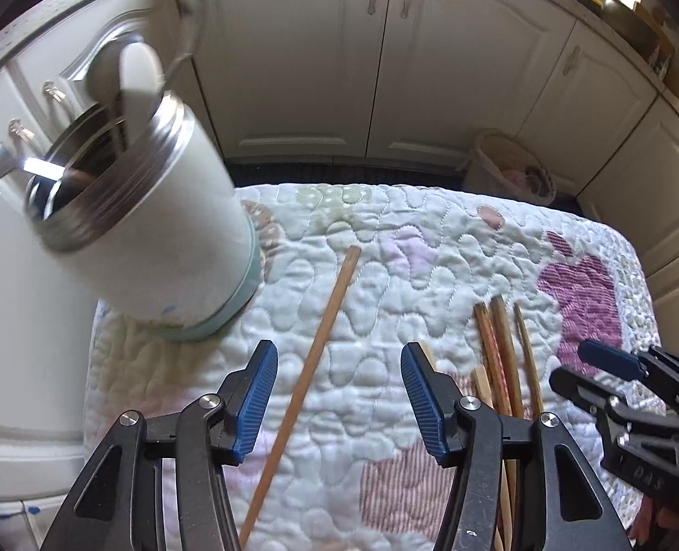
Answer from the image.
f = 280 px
Operator: Depth reading at point (128, 225) in cm? Say it as you would aloud.
Robot: Eight centimetres.
Operator: Using depth, how far is point (174, 190) from point (476, 95) in cm? Say it as you would aloud.
Robot: Seventy-nine centimetres.
Operator: How far is point (174, 190) from where the picture was taken in cm? Say it as you would aloud.
Robot: Nine centimetres.
Operator: What's the as-the-crow-flies distance from point (207, 120) to point (444, 201) in cm? Say it as you would aloud.
Robot: Seventy-three centimetres.
Operator: Point (540, 327) — depth in cm? Say it as you would aloud.
Robot: Eighteen centimetres.
Operator: Tell me how far into the scene point (476, 95) sits, measured from the camera. Give it in cm. Say it as you would aloud.
Robot: Fifty-eight centimetres.
Operator: What's the camera's distance to point (444, 201) in cm? Say it as you would aloud.
Robot: Twenty-one centimetres.
